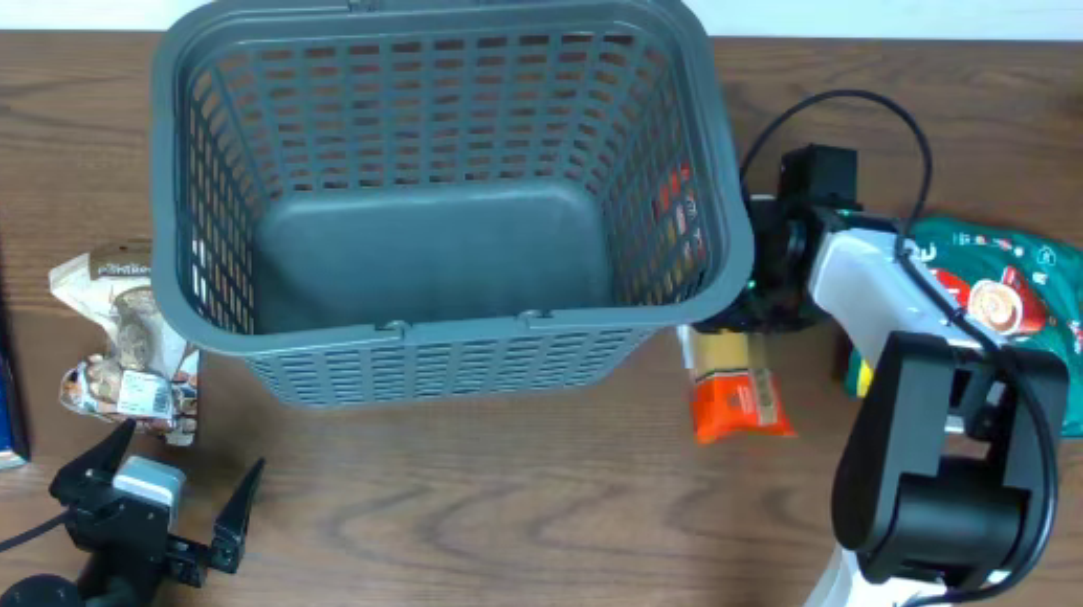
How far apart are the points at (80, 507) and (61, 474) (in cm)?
3.0
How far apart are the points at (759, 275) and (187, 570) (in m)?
0.53
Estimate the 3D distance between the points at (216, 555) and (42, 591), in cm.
15.1
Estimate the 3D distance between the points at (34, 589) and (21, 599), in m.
0.009
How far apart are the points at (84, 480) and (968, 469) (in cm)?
56.9
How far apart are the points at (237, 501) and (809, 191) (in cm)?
51.1
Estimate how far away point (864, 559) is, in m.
0.55
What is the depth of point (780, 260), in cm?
72.4
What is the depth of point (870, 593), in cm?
55.8
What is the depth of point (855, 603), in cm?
57.0
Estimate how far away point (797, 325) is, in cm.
87.8
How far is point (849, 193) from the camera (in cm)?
76.3
